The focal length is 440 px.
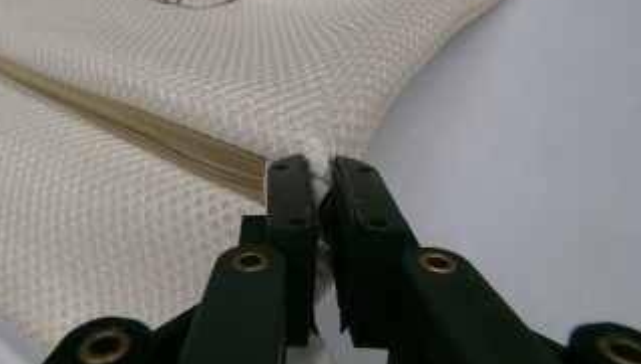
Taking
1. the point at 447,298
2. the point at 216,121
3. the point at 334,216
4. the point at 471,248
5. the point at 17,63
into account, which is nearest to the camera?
the point at 447,298

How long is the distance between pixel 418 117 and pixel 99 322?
0.166 m

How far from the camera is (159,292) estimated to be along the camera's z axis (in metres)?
0.114

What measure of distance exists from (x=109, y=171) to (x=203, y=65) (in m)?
0.054

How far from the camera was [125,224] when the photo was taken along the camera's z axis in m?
0.127

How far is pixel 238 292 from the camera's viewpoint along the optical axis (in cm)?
6.4

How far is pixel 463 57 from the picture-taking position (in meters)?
0.224

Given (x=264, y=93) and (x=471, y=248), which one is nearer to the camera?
(x=264, y=93)

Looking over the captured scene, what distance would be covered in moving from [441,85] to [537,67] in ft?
0.166

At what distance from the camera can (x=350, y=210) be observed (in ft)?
0.275

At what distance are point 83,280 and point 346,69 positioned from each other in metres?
0.109

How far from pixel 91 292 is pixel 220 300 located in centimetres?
7.8

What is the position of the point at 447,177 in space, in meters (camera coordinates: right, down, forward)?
(0.050, -0.002, 0.181)

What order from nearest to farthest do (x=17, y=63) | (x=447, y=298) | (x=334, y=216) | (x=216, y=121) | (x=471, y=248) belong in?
(x=447, y=298) → (x=334, y=216) → (x=216, y=121) → (x=471, y=248) → (x=17, y=63)

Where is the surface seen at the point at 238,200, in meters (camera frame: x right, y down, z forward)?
(-0.022, 0.005, 0.116)

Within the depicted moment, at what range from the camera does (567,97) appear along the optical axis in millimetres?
210

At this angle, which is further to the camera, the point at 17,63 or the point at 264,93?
the point at 17,63

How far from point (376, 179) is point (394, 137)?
0.101 metres

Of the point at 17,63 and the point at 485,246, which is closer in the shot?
the point at 485,246

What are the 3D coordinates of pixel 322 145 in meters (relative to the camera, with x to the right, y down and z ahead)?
(0.000, -0.009, 0.113)

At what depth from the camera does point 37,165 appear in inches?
6.02

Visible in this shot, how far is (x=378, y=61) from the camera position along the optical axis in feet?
0.530

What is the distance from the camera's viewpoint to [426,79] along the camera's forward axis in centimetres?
21.3
